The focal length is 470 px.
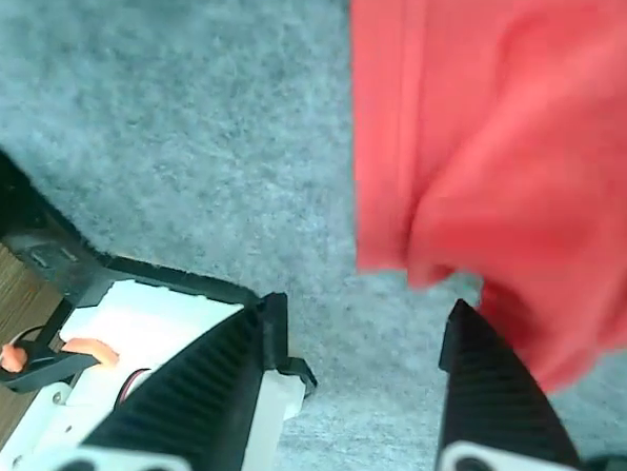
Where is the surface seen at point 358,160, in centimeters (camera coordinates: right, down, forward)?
(1.2, -2.1, 13.0)

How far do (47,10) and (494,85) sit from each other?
0.108 meters

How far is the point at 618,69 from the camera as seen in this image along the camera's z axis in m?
0.097

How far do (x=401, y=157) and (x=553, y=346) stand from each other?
0.065 meters

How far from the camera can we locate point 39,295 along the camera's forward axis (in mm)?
218

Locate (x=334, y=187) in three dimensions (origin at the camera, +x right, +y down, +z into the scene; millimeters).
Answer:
(6, -14, 140)

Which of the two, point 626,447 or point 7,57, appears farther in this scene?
point 626,447

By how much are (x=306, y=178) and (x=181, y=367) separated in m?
0.064

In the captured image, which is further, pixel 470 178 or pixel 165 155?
pixel 165 155

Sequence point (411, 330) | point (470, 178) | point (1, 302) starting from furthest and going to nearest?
point (1, 302)
point (411, 330)
point (470, 178)

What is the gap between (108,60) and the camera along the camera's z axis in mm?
123

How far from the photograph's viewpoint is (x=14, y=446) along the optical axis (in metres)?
0.195

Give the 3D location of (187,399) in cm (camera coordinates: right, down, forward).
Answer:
(-2.4, 3.1, 9.1)

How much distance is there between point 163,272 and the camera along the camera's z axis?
188mm

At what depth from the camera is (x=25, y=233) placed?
0.586ft

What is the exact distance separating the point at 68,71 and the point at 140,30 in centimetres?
2.8

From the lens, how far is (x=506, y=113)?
109 mm

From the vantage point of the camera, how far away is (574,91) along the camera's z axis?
0.334ft

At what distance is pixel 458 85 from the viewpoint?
10.9 centimetres

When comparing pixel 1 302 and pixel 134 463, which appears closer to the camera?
pixel 134 463

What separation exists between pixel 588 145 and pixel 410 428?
182 millimetres

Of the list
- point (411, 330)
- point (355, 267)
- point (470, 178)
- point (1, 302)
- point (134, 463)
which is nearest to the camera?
point (134, 463)

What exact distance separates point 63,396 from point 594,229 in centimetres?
21.5
